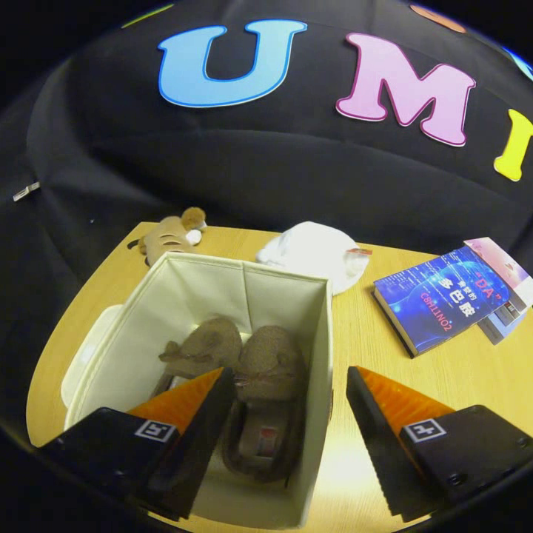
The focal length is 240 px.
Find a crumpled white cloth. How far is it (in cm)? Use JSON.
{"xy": [316, 252], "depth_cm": 34.8}
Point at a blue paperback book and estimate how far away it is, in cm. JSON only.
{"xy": [446, 296], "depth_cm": 37.5}
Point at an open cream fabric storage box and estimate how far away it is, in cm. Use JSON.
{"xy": [275, 296], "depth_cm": 25.8}
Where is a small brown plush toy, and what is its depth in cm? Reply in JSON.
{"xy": [173, 235], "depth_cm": 45.0}
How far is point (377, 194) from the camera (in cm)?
55.2
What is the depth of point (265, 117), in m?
0.406
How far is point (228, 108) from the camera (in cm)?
38.1
